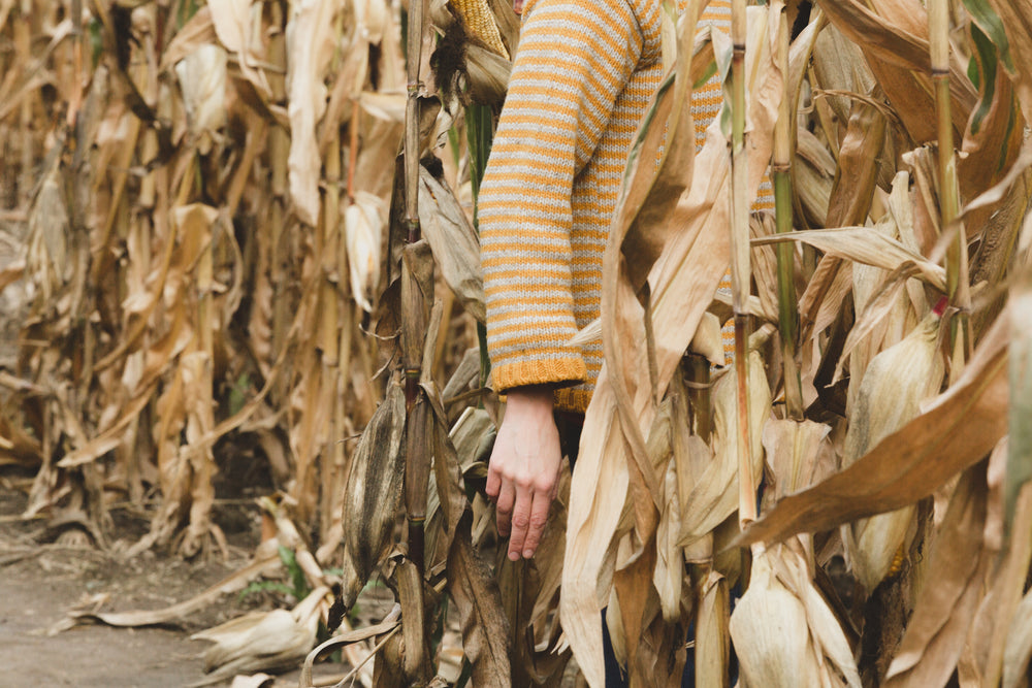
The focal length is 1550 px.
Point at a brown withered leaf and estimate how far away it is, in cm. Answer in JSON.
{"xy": [906, 453], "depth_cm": 124.4}
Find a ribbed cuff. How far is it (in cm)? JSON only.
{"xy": [539, 372], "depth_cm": 169.0}
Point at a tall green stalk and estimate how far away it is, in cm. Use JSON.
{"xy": [786, 227], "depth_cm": 151.3}
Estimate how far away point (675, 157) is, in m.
1.430
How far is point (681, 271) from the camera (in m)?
1.528
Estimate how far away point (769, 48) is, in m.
1.479
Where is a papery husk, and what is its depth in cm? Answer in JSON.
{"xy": [881, 420], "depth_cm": 141.6}
